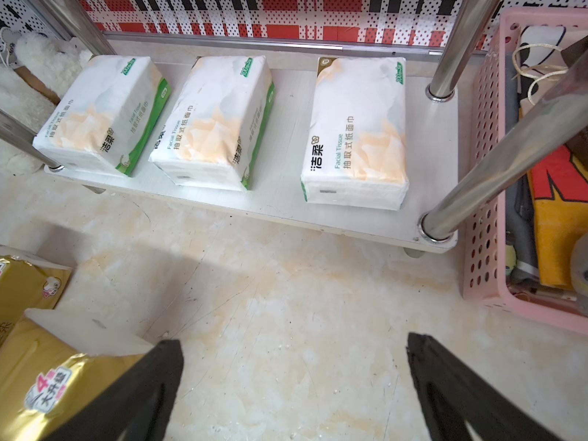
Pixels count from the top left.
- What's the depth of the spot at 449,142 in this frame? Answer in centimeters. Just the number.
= 26.5
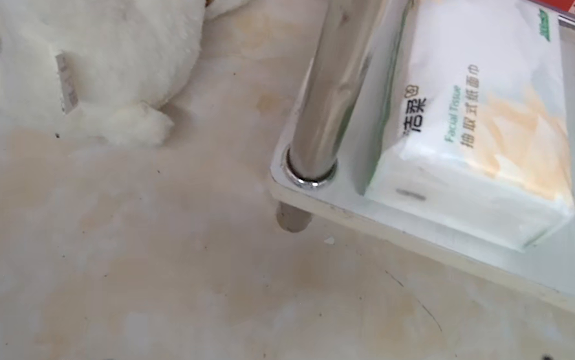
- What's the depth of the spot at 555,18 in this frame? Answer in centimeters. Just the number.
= 24.9
